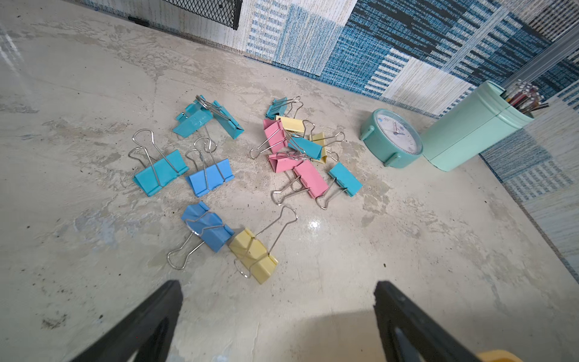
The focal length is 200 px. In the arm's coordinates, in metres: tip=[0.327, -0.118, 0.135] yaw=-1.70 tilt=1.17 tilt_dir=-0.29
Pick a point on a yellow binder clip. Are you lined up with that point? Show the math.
Yellow binder clip: at (252, 254)
Going straight down, the gripper lands at: (234, 318)
Offset right in the picture ≈ 0.008 m
Offset up in the picture ≈ 0.048 m
Picture right, in the arm's axes = (cos(yaw), sin(yaw)) = (cos(-1.70), sin(-1.70)) = (-0.129, -0.992)
Picture up, in the arm's axes = (-sin(yaw), cos(yaw)) = (0.992, -0.129)
Move = offset right × picture right + offset up × picture up = 0.008 × (-0.129, -0.992) + 0.048 × (0.992, -0.129) = (0.047, -0.014) m
Target = tip + move = (0.327, -0.118) + (0.047, -0.014) = (0.374, -0.132) m
Distance to move = √(0.047² + (-0.014)²) = 0.049 m
Lined up (within 0.02 m)? 0.049 ≥ 0.02, so no
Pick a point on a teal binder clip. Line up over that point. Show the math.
Teal binder clip: at (169, 167)
Going straight down, the gripper lands at: (234, 318)
Offset right in the picture ≈ -0.092 m
Offset up in the picture ≈ 0.126 m
Picture right, in the arm's axes = (cos(yaw), sin(yaw)) = (cos(-1.70), sin(-1.70)) = (-0.129, -0.992)
Picture up, in the arm's axes = (-sin(yaw), cos(yaw)) = (0.992, -0.129)
Move = offset right × picture right + offset up × picture up = -0.092 × (-0.129, -0.992) + 0.126 × (0.992, -0.129) = (0.137, 0.075) m
Target = tip + move = (0.327, -0.118) + (0.137, 0.075) = (0.464, -0.043) m
Distance to move = √(0.137² + 0.075²) = 0.156 m
Already lined up (within 0.02 m)? 0.156 ≥ 0.02, so no
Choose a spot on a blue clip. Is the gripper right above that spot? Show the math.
Blue clip: at (206, 180)
Going straight down, the gripper lands at: (234, 318)
Offset right in the picture ≈ -0.052 m
Offset up in the picture ≈ 0.120 m
Picture right, in the arm's axes = (cos(yaw), sin(yaw)) = (cos(-1.70), sin(-1.70)) = (-0.129, -0.992)
Picture up, in the arm's axes = (-sin(yaw), cos(yaw)) = (0.992, -0.129)
Move = offset right × picture right + offset up × picture up = -0.052 × (-0.129, -0.992) + 0.120 × (0.992, -0.129) = (0.126, 0.036) m
Target = tip + move = (0.327, -0.118) + (0.126, 0.036) = (0.453, -0.082) m
Distance to move = √(0.126² + 0.036²) = 0.131 m
Lined up (within 0.02 m)? 0.131 ≥ 0.02, so no
